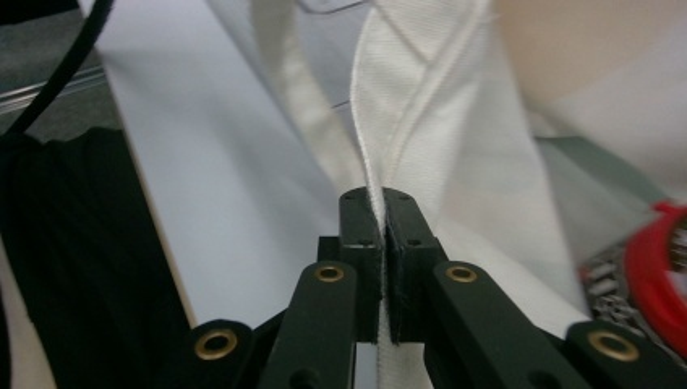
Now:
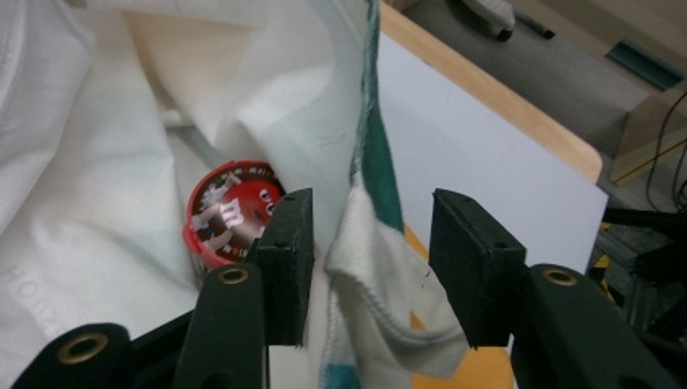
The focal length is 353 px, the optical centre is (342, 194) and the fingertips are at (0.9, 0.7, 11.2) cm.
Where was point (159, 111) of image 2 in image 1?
[523, 108]
